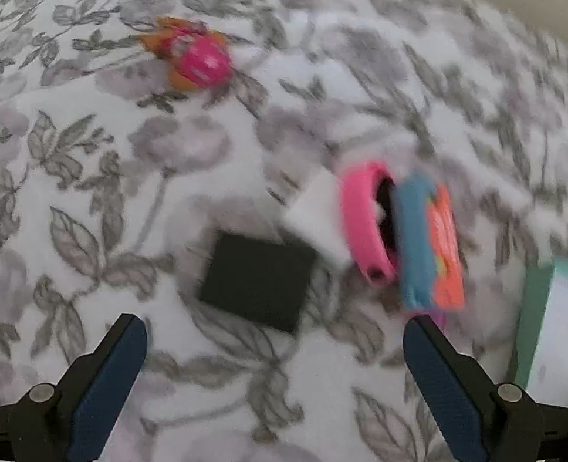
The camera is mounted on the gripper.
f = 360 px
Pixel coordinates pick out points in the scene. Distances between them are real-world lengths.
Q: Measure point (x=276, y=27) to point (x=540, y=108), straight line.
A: 242 mm
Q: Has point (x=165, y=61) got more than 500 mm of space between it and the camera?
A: nope
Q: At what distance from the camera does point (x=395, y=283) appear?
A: 197 mm
